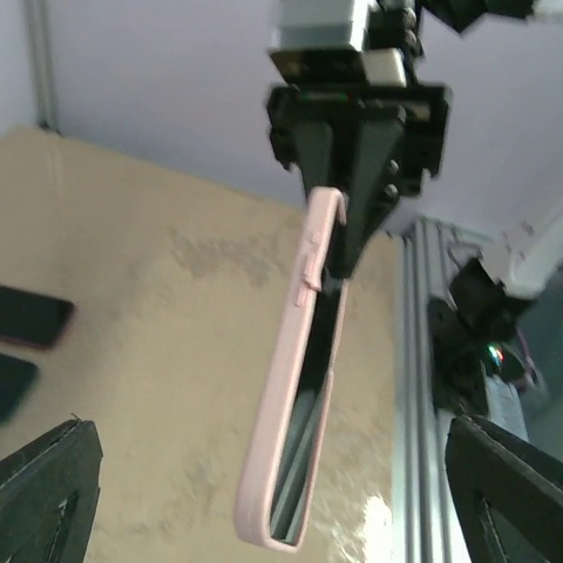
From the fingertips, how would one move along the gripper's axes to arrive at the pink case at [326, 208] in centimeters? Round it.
right: 2, up: 1 and forward: 12
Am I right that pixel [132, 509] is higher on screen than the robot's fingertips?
no
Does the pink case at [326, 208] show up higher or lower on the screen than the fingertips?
higher
